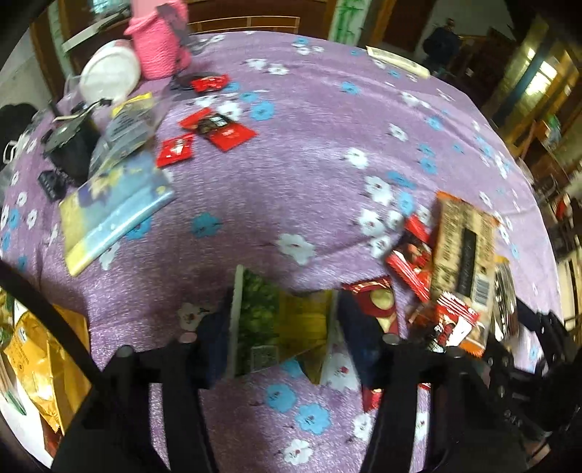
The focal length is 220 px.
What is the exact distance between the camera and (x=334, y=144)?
0.181m

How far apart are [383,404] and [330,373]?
70mm

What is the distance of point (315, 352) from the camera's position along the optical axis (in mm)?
102

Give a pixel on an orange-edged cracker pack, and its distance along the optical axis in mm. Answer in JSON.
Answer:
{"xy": [462, 247], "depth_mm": 131}

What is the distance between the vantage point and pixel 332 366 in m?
0.111

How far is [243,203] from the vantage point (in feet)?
0.479

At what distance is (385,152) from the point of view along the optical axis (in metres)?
0.189

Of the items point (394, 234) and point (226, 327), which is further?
point (394, 234)

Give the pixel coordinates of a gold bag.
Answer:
(39,352)

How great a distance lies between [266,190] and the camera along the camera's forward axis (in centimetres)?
15.2

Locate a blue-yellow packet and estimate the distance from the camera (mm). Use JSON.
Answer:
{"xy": [113, 203], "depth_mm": 129}

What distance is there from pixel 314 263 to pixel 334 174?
2.99 inches

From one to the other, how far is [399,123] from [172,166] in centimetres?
24.9

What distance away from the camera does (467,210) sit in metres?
0.142

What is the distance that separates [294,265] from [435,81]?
0.544 meters

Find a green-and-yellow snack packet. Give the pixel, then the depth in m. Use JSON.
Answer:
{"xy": [280, 327], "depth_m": 0.102}

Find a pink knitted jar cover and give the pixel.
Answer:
(156, 50)

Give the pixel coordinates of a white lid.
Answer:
[108,75]

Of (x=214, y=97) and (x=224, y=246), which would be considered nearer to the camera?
(x=224, y=246)

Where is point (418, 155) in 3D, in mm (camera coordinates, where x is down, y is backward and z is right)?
(-91, -200, 140)

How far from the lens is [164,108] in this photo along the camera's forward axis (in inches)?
6.92

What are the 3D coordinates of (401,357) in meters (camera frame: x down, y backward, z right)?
(0.042, -0.064, 0.040)
